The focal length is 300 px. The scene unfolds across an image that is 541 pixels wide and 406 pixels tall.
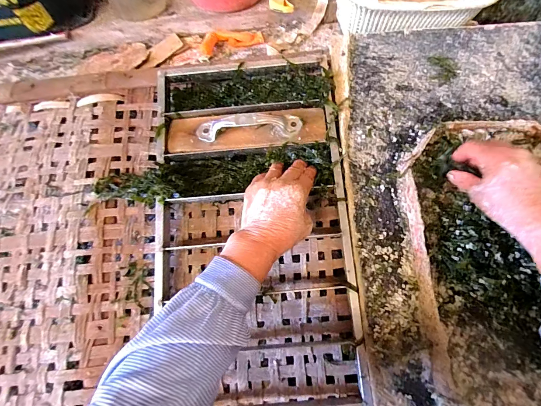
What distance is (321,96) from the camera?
1.333 feet

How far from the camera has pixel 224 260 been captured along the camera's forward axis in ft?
1.009

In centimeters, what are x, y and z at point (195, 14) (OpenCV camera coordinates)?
(-13.6, -35.4, 56.4)

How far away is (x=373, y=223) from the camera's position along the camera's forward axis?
1.187ft

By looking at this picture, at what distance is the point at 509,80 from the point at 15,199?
72.8 centimetres

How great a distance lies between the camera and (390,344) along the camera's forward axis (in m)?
0.327

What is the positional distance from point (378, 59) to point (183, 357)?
43.9 cm

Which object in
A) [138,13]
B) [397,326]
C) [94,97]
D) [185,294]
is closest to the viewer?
[185,294]

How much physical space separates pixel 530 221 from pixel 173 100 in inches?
18.69

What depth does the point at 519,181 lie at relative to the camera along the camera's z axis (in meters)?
0.268

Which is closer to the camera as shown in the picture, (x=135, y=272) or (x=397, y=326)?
(x=397, y=326)

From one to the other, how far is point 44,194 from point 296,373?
42.0 centimetres

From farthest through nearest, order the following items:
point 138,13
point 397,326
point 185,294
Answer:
point 138,13, point 397,326, point 185,294

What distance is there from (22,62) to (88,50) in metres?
0.123

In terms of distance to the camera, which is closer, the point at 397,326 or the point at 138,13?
the point at 397,326

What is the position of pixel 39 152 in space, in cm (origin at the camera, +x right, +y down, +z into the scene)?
(-34.1, -7.7, 47.9)

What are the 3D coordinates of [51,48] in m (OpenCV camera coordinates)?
(-0.402, -0.289, 0.589)

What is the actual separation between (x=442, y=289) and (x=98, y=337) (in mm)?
418

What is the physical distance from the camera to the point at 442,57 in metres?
0.408

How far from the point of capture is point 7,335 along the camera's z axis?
406 mm

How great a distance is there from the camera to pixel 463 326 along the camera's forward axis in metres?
0.318

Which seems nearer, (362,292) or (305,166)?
(362,292)

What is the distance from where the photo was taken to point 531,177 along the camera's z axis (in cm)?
26.9
